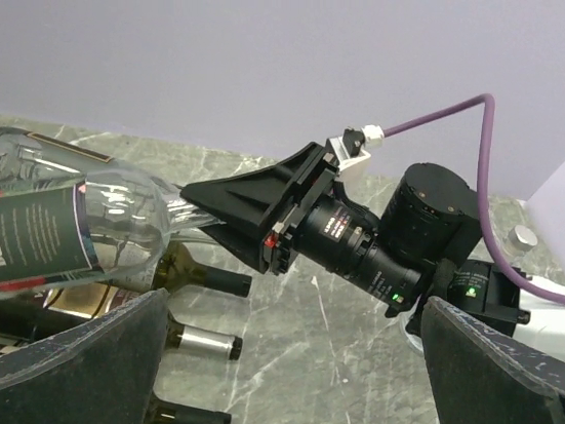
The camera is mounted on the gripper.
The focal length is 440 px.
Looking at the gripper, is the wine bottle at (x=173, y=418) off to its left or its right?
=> Going by the photo, left.
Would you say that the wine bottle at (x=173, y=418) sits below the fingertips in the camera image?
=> Yes.
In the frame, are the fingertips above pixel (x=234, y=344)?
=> Yes.
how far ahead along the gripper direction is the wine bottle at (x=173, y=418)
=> I'd say 6.3 centimetres.
